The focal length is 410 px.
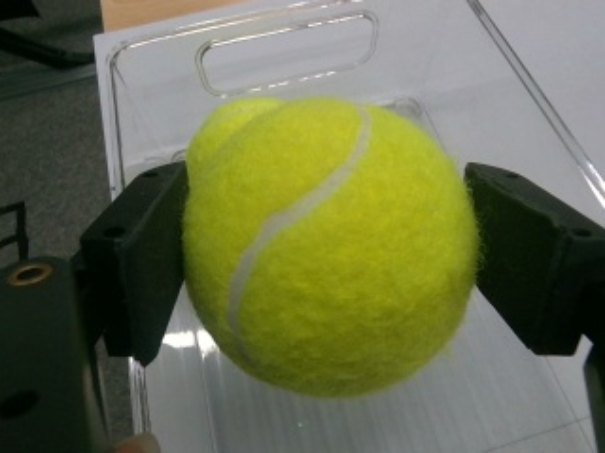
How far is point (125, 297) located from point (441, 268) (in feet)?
0.20

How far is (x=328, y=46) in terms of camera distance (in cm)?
26.8

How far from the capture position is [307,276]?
0.08 m

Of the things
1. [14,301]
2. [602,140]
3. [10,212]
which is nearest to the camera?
[14,301]

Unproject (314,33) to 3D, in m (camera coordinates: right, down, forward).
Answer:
(0.008, -0.130, 0.273)

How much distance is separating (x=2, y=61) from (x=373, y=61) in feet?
4.43

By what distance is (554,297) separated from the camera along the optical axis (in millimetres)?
80

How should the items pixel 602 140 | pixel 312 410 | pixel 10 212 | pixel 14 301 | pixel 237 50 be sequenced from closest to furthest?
pixel 14 301 < pixel 312 410 < pixel 602 140 < pixel 237 50 < pixel 10 212

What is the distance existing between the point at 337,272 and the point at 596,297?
49mm

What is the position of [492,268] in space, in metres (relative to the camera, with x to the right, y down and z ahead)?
(0.045, 0.010, 0.098)

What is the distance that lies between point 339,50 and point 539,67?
0.13m

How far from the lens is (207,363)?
7.34 inches

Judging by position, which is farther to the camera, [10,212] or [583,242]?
[10,212]

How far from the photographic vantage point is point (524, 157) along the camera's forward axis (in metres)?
0.23

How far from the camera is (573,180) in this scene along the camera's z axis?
22.1 cm

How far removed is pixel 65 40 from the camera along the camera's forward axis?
3.916 feet

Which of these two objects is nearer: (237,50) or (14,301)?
(14,301)

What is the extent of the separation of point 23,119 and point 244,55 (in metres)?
1.11

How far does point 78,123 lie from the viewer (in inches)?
42.67

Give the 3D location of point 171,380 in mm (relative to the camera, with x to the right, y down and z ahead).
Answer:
(-59, 70, 184)

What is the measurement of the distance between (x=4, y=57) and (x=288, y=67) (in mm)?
1321

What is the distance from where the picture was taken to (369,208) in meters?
0.08

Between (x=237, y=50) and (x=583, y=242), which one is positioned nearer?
(x=583, y=242)
